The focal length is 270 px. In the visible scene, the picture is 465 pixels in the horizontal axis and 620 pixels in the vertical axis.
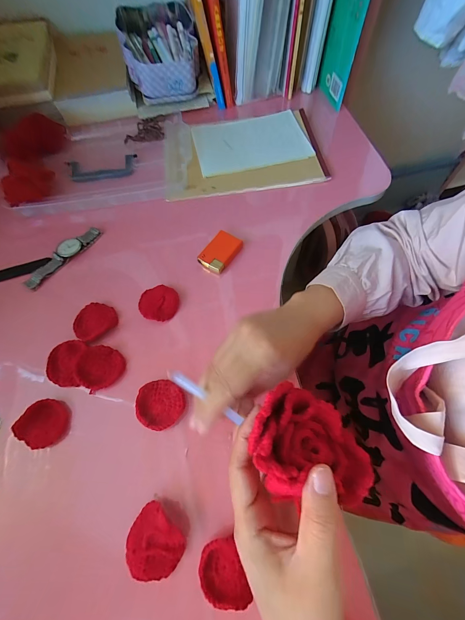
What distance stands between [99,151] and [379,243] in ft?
1.582

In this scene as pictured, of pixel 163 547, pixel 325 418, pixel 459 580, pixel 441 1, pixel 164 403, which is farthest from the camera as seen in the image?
pixel 459 580

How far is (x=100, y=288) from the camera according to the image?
0.828 meters

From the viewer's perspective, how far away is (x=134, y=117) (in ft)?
1.684

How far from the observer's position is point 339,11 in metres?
0.408

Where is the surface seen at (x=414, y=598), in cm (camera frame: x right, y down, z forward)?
(53.2, 84.1, 76.7)

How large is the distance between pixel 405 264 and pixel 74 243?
0.425m

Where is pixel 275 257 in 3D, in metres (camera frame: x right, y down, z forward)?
(0.140, -0.168, 0.856)

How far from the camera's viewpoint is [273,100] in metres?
0.520

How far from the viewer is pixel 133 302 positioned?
0.902 metres

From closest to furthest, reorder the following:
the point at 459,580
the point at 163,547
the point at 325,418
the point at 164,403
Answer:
1. the point at 325,418
2. the point at 163,547
3. the point at 164,403
4. the point at 459,580

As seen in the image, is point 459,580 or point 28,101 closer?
point 28,101

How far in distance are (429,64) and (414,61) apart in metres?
0.079

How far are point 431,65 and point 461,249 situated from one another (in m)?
0.891

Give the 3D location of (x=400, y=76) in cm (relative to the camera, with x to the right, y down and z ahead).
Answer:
(46.2, -64.2, 72.2)

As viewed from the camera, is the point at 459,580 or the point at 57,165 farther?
the point at 459,580

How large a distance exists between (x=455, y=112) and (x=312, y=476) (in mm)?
1297

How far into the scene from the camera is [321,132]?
0.518 metres

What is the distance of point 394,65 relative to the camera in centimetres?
68.0

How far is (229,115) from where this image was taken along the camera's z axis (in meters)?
0.528

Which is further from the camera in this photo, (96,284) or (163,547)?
(96,284)

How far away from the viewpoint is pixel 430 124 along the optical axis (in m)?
0.922

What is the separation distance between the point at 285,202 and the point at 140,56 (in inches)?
16.19
